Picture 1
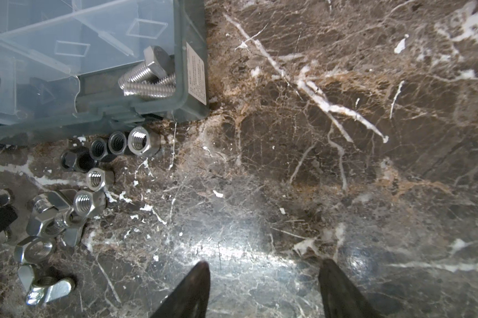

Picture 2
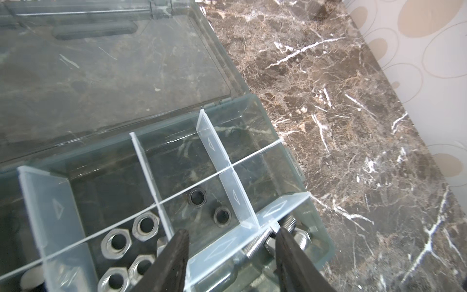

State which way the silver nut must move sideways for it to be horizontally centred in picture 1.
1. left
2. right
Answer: 2
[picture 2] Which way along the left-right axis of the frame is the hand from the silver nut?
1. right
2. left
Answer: 1
